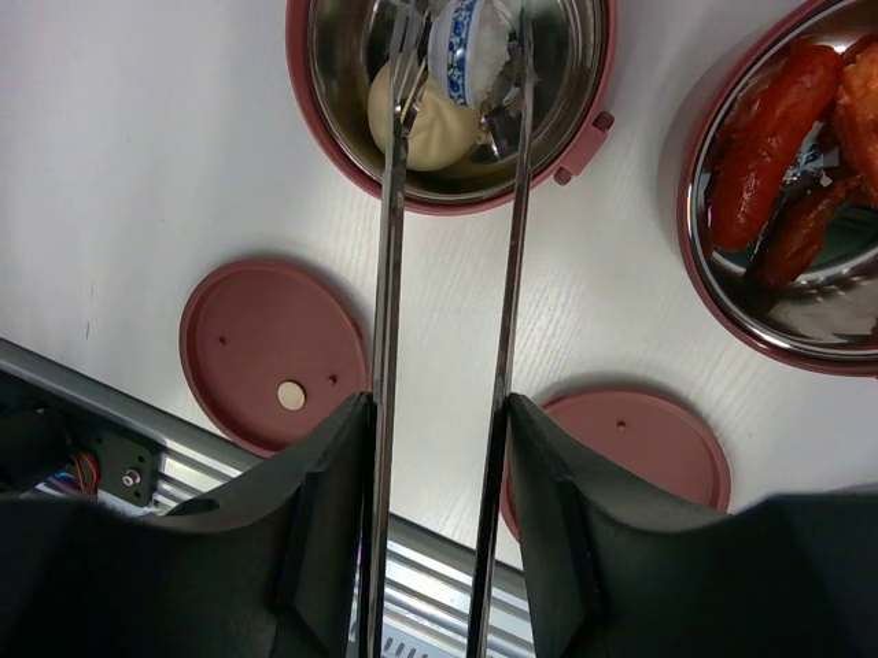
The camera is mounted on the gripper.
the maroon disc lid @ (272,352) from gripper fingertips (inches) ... 9.9
